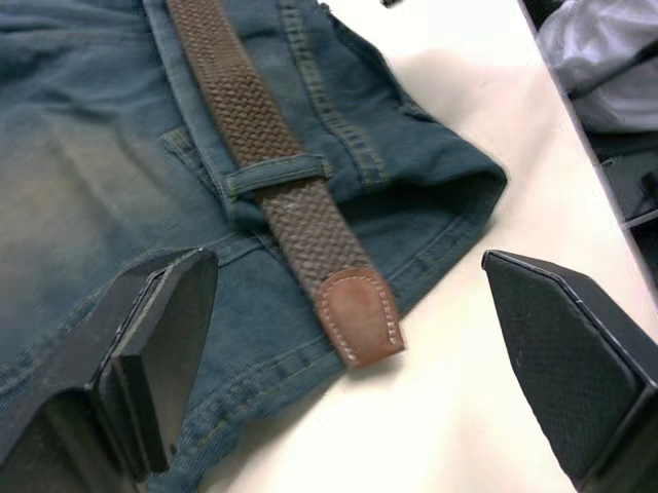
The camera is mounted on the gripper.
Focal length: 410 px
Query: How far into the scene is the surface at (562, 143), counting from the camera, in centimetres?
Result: ~24.7 cm
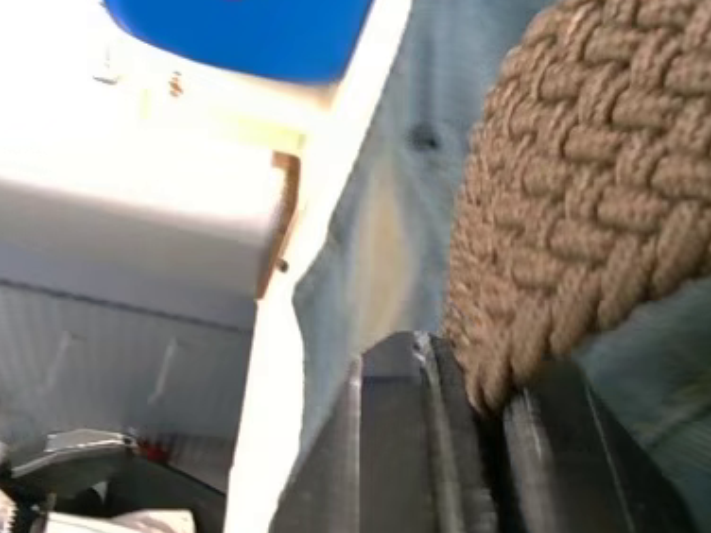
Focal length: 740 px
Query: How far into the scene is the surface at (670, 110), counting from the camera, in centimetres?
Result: ~6.5 cm
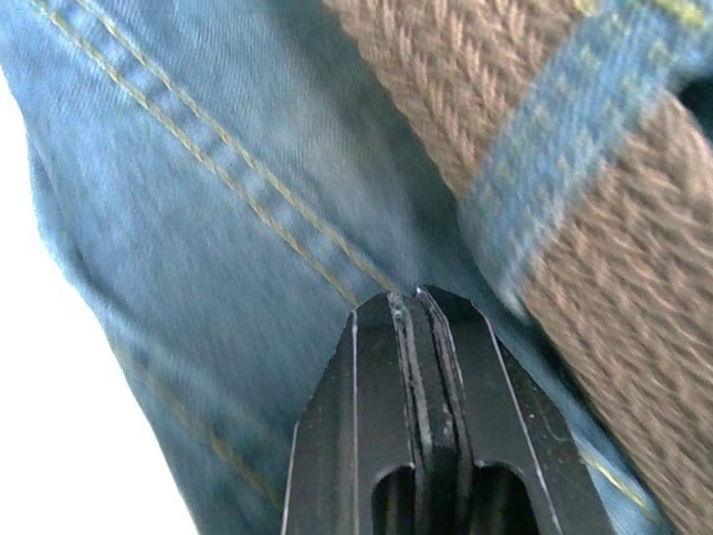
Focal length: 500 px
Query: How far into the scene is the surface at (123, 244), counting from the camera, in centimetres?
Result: ~10.3 cm
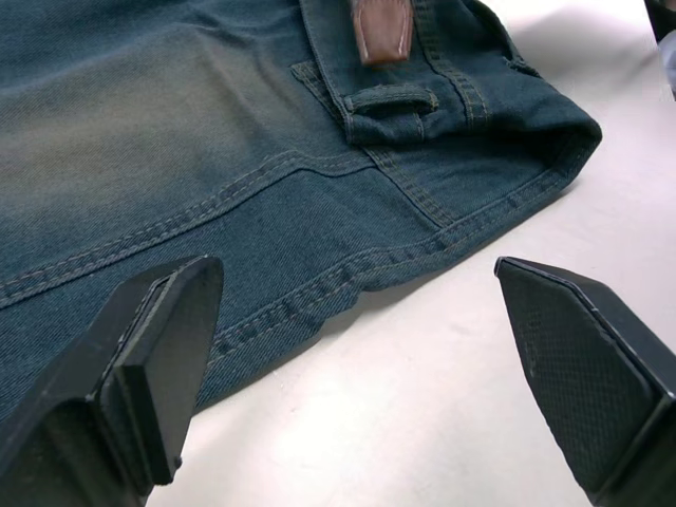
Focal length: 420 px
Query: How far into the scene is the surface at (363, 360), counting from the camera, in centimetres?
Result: ~16.7 cm
